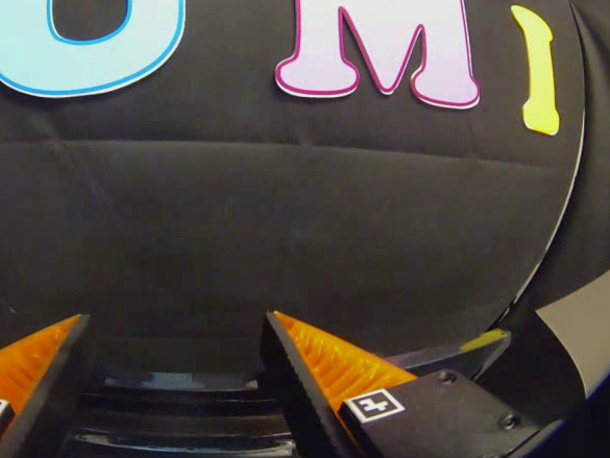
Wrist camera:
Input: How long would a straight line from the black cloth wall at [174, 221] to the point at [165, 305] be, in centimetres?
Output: ~16.5 centimetres.
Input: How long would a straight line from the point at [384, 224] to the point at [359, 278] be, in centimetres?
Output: ~10.8 centimetres.
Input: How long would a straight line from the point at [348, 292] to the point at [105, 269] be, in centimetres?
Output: ~39.1 centimetres.
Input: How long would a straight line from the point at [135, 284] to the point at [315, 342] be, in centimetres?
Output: ~41.3 centimetres.
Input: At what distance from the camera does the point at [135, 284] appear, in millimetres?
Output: ~456 millimetres.
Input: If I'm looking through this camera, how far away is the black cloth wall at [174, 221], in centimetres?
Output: ~42.9 centimetres.
